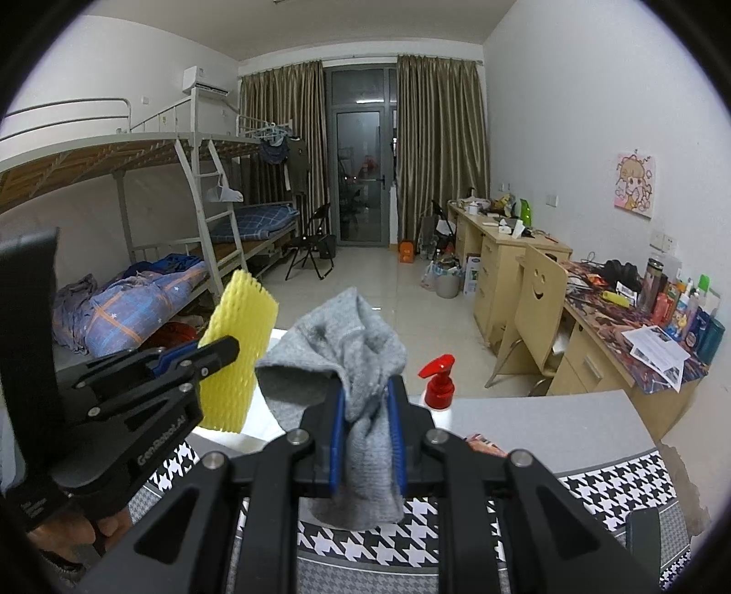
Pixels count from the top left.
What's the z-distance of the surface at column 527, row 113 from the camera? Estimated at 1.73 metres.
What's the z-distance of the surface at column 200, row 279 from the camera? Estimated at 1.63 metres.
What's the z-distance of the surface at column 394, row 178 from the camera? Estimated at 3.43 metres.
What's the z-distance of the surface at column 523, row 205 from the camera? Estimated at 2.07 metres.
